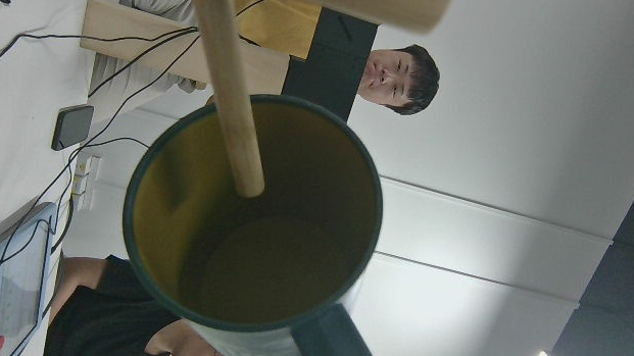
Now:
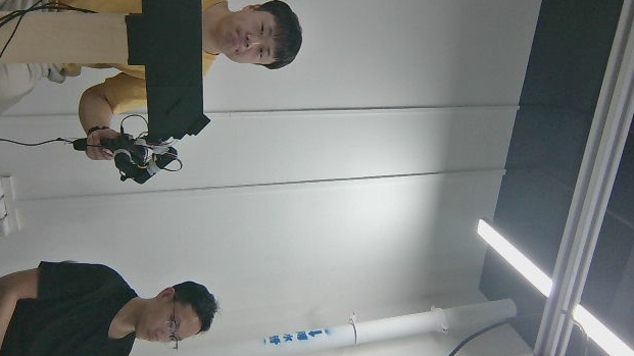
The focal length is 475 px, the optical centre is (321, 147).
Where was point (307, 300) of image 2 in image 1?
out of view
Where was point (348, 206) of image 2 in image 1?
[403, 289]
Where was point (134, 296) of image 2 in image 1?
[178, 319]
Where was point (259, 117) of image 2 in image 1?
hidden
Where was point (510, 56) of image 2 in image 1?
[618, 188]
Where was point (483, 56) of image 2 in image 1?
[589, 180]
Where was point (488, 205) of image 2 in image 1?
[549, 336]
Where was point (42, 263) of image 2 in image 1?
[111, 257]
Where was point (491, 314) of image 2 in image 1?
out of view
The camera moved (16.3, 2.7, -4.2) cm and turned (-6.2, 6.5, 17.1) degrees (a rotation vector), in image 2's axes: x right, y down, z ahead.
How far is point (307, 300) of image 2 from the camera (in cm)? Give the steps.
Same point in image 1: out of view, so can't triangulate
Depth by eye ≈ 298.1 cm
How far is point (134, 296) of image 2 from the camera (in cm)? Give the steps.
Same point in image 1: (178, 319)
Lens distortion: small
With the camera's turn undone = (178, 319) rotated by (6.2, -6.5, -17.1) degrees = (175, 310)
Disparity in x = 175 − 134 = 41 px
Pixels from centre = 175 − 321 = -146 px
Depth = (focal length × move right − pixels from centre × move ahead) / disparity = (475 × 16.3 − (-146) × (-4.2)) / 41 = (7742.5 − 613.2) / 41 = 7129.3 / 41 = 173.9 cm
